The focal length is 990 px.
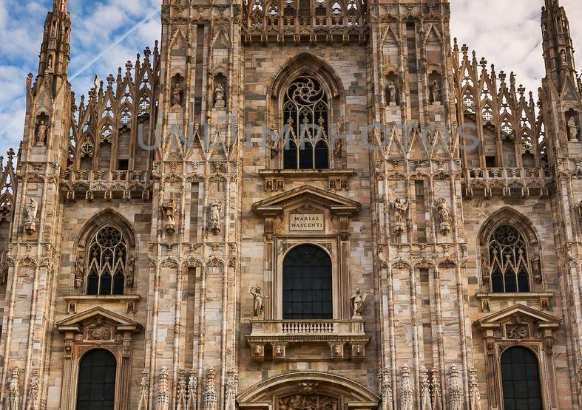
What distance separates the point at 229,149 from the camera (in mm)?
33173

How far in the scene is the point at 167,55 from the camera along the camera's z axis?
34.6 m

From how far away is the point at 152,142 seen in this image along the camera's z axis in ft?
114

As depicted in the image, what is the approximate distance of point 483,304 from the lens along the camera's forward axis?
32.2 m

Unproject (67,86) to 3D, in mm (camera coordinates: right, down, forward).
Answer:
(-7882, -4206, 34779)

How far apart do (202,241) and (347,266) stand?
4.83 m

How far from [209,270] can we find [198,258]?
0.51 metres

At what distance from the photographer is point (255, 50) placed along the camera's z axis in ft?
118

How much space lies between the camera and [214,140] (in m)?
33.3

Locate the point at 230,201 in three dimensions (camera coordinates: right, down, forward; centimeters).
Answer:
(-199, -13, 3261)

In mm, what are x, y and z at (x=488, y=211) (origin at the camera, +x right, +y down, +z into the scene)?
(6654, 216, 33324)

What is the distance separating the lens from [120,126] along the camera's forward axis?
35.0 m

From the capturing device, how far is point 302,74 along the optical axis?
36.0m

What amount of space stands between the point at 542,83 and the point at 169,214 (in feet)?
45.2

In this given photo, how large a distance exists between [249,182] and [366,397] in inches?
327

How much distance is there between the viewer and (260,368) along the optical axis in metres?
31.6

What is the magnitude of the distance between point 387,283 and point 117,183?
384 inches

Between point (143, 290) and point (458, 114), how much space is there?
1246 centimetres
